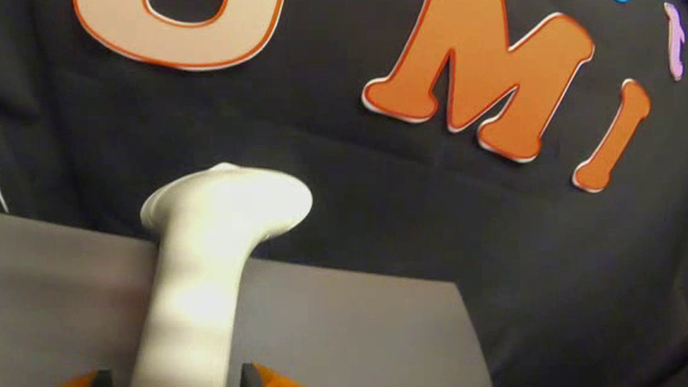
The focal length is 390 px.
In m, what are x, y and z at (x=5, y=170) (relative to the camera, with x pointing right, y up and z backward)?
(-0.598, 0.061, -0.514)

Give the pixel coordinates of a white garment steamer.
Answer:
(188, 346)

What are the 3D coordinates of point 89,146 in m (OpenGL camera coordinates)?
(-0.428, 0.102, -0.567)

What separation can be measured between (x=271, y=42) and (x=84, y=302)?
46.8cm

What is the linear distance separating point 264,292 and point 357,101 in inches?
17.09

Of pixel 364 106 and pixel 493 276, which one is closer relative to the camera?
pixel 364 106

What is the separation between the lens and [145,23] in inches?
17.99

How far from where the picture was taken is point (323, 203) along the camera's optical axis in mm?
689

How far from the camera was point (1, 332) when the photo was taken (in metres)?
0.122

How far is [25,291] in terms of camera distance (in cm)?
14.7

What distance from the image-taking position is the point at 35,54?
44.8 centimetres

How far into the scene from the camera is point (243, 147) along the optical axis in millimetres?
606

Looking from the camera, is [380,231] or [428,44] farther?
[380,231]

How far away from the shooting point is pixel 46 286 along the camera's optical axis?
157 mm

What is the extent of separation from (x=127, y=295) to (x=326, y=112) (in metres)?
0.468

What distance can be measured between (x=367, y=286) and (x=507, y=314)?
0.910 meters

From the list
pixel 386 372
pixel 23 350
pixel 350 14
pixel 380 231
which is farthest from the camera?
pixel 380 231

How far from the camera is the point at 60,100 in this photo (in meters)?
0.509
